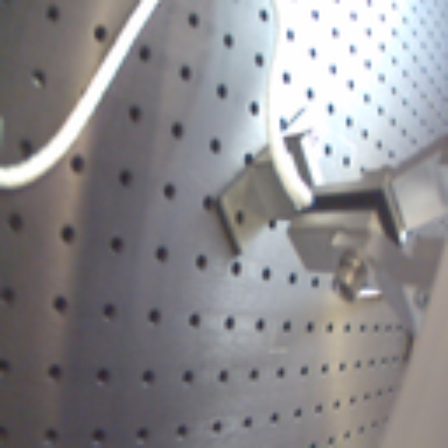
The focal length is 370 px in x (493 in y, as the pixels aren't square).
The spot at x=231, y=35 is 0 centimetres above the table.
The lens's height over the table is 17 centimetres.
